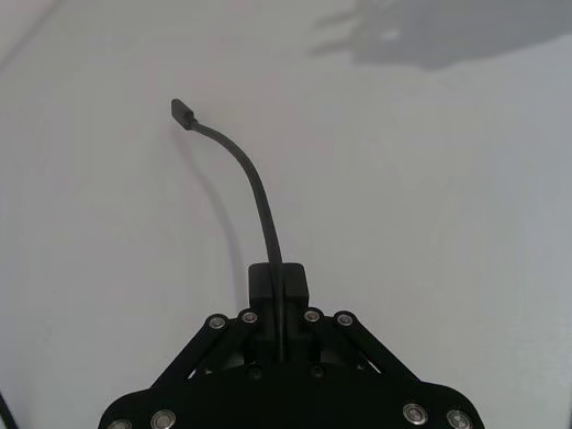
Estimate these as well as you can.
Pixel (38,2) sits 52 cm from the camera.
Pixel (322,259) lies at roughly 25 cm from the camera.
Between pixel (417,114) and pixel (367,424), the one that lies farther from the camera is pixel (417,114).
